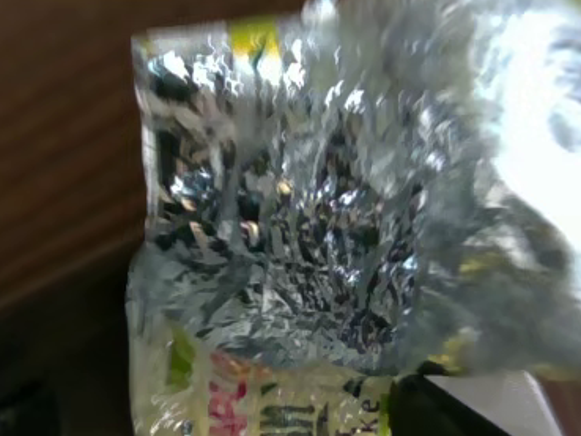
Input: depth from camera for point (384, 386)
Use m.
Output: 0.10 meters
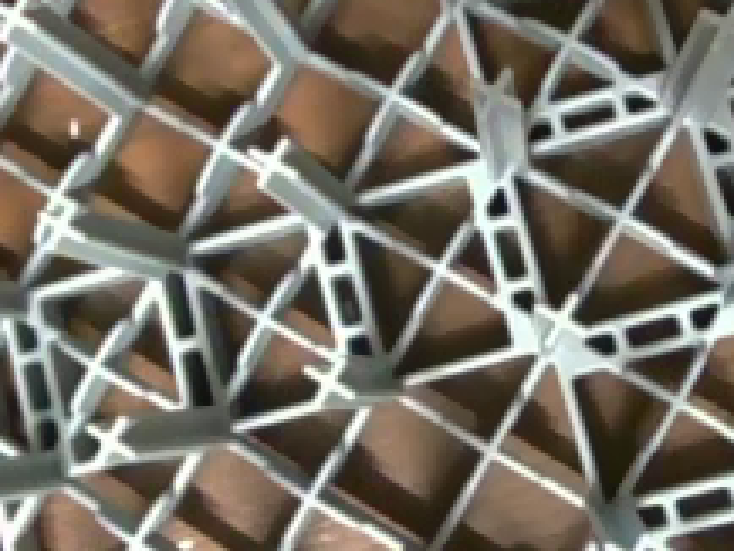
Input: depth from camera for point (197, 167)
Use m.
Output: 0.34 meters
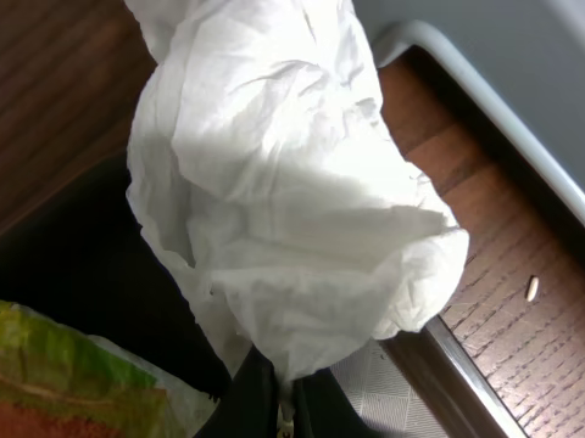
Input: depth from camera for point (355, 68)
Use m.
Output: 0.07 meters
